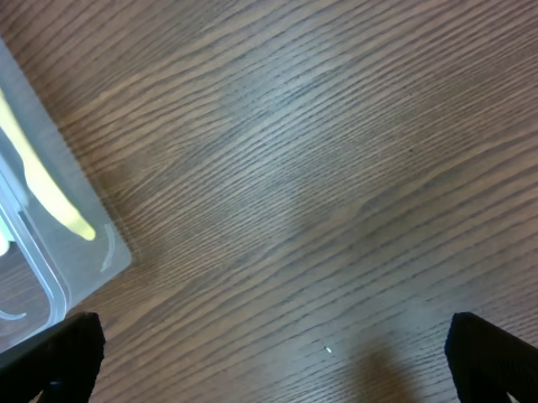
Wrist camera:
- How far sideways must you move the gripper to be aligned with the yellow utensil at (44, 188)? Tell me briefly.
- 18.0 cm to the left or so.
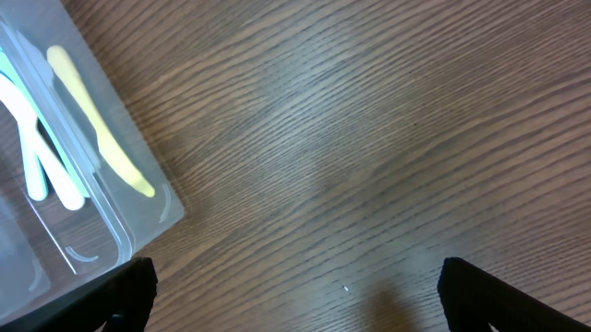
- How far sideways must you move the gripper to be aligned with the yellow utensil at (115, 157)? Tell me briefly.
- 17.3 cm to the left or so.
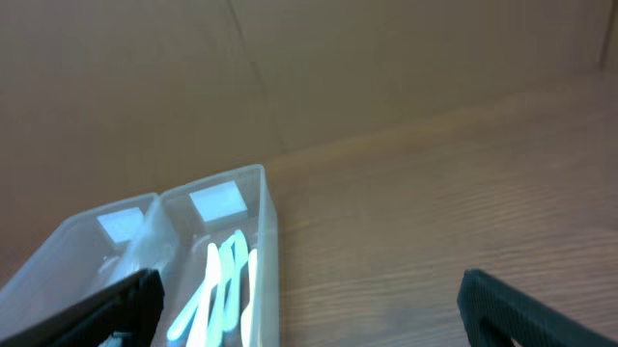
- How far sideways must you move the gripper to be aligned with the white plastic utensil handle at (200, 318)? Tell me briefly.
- 13.8 cm to the left or so.
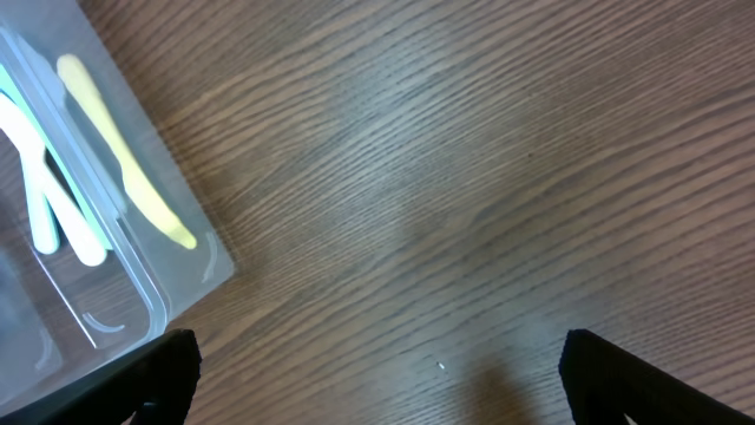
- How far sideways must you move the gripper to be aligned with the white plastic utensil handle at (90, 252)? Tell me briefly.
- 23.0 cm to the left or so.
